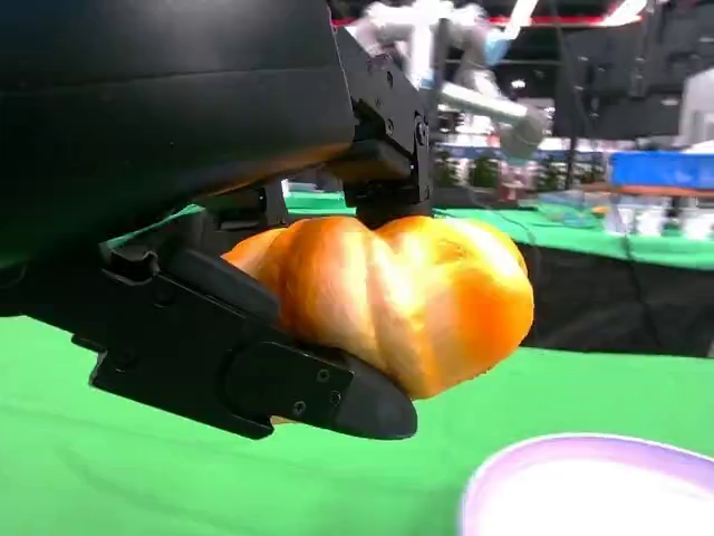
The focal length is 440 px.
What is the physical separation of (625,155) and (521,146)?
1.614 ft

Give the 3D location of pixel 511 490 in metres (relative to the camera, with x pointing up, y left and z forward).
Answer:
(-0.128, -0.085, 0.251)

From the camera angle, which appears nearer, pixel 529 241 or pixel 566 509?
pixel 566 509

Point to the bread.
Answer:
(413, 295)

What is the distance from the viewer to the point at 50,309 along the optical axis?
0.236 ft

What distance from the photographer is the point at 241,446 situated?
12.26 inches

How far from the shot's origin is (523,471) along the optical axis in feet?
0.858

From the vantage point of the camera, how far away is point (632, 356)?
19.20 inches

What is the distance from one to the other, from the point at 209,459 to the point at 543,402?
277 millimetres

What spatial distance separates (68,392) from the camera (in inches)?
14.73

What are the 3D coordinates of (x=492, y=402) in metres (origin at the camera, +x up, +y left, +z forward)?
(-0.117, -0.113, 0.384)

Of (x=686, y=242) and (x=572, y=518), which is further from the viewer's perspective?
(x=686, y=242)

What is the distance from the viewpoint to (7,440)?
12.08 inches

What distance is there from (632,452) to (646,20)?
2658 millimetres

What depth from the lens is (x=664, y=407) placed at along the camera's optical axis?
0.379 metres

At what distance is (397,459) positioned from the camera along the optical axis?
30.3cm

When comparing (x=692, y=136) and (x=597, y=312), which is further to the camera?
(x=692, y=136)

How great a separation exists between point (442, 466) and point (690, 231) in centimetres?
83.6
